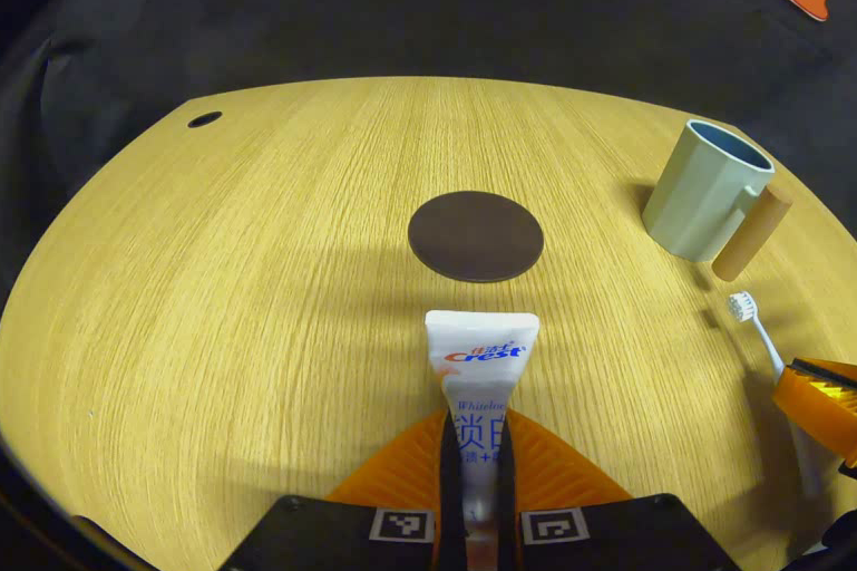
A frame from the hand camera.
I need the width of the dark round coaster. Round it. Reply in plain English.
That'd be about 10 centimetres.

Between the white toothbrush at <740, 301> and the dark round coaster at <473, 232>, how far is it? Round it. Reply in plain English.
Straight line: 19 centimetres.

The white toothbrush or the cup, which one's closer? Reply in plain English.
It looks like the white toothbrush is nearer.

